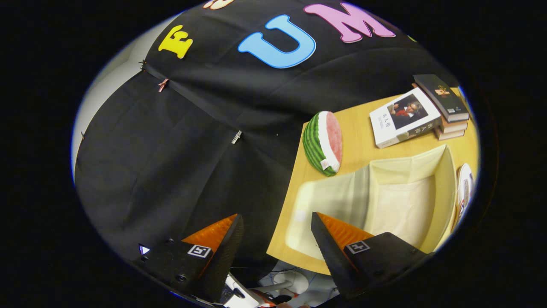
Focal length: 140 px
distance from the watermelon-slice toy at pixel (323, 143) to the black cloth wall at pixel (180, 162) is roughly 731 millimetres
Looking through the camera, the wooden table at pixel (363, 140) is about 478 millimetres away.
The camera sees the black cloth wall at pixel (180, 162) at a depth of 648 millimetres.
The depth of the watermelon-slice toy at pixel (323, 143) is 462 millimetres.
